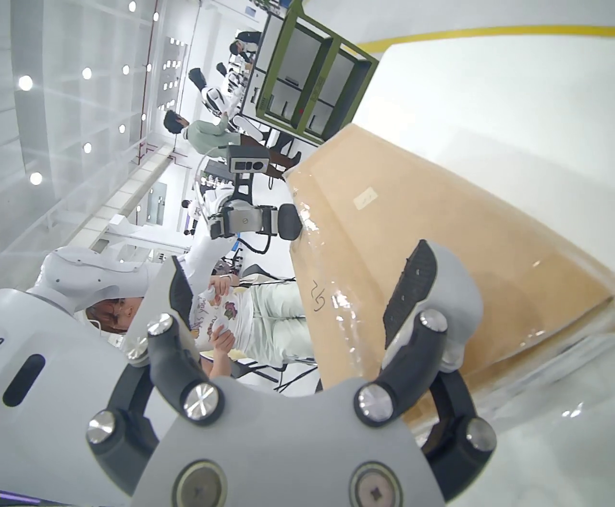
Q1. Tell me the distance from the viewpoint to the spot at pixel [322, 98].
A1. 1.7 m

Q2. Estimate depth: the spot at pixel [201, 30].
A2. 4.9 m

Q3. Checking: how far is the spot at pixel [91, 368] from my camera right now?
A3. 0.3 m

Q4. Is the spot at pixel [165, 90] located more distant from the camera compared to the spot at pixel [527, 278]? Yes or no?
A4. yes

